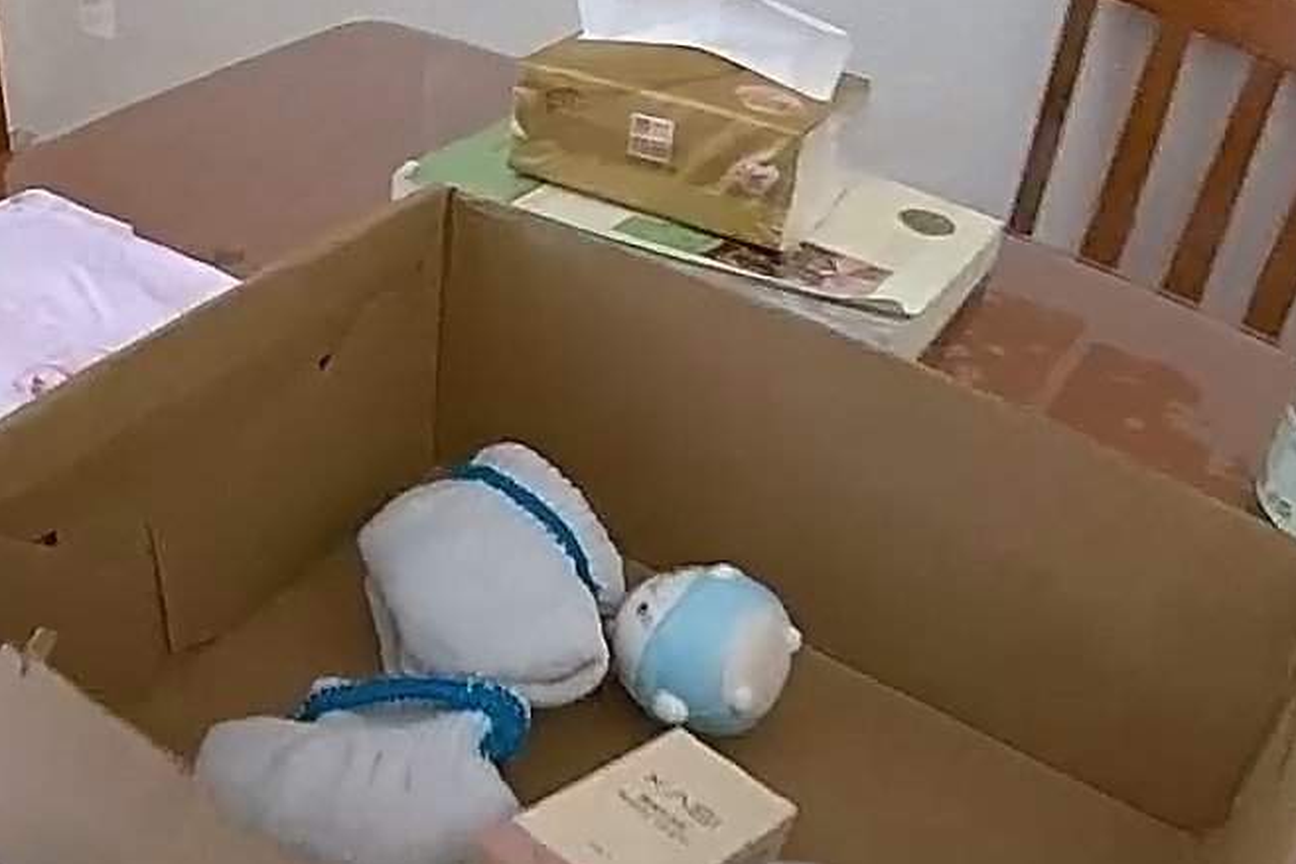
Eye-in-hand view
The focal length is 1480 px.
1. Estimate depth: the blue-and-white plush toy at (705, 649).
38.7 cm
2. Find the true width of the blue-and-white plush toy at (705, 649).
4.9 cm
